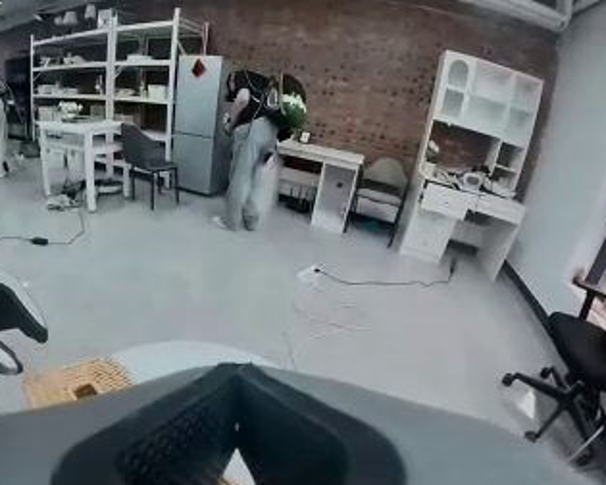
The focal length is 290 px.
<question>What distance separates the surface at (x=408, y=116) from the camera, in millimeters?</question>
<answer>The camera is 2899 mm from the surface at (x=408, y=116).</answer>
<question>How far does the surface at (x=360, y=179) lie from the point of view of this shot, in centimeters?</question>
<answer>Roughly 296.0 cm from the viewpoint.</answer>
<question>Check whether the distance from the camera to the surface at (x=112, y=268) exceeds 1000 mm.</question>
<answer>yes</answer>
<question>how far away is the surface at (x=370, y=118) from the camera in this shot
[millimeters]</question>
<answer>2990 mm from the camera.</answer>
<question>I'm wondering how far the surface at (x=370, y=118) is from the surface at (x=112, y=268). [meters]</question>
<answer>approx 2.817 m</answer>
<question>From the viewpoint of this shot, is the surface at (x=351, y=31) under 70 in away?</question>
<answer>no</answer>
